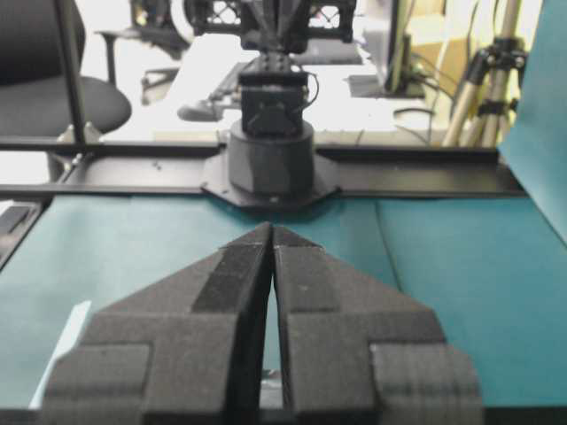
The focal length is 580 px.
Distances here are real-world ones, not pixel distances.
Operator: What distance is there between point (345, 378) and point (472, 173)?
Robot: ~86.2 cm
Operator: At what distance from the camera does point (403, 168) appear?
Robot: ~89.3 cm
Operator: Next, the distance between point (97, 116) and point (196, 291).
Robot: ~155.0 cm
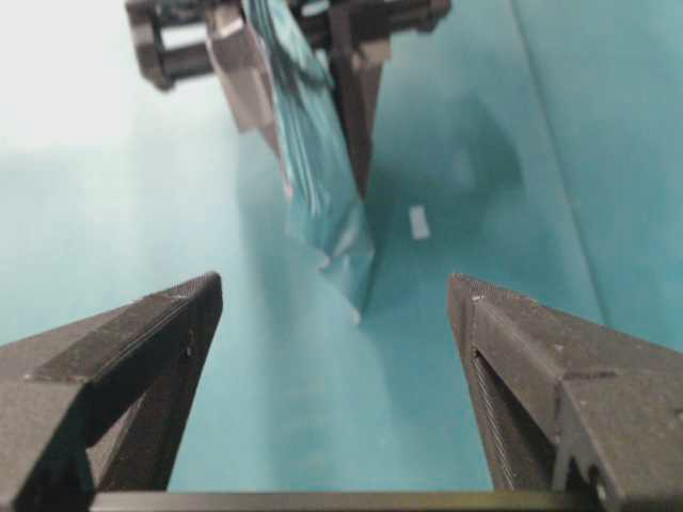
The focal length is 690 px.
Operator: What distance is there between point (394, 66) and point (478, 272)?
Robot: ~14.1 cm
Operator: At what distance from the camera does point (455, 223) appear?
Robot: ~39.4 cm
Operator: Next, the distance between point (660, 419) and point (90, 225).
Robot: ~37.6 cm
